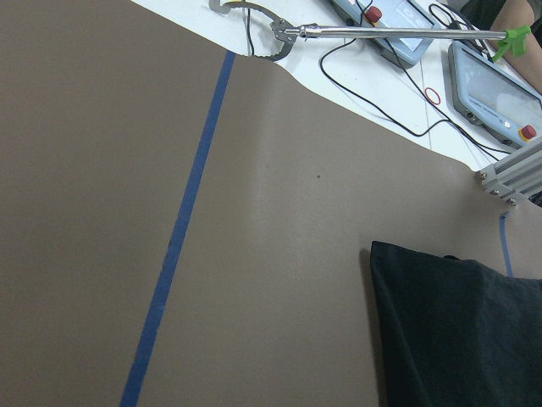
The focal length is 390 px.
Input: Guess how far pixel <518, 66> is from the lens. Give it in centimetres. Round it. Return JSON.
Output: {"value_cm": 103}
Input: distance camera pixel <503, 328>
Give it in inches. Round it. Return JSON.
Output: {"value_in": 17}
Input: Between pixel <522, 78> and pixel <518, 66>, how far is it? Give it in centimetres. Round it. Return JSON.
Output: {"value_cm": 4}
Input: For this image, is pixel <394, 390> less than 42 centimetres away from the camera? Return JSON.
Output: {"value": true}
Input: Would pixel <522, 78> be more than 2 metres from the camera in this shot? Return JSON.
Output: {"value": false}
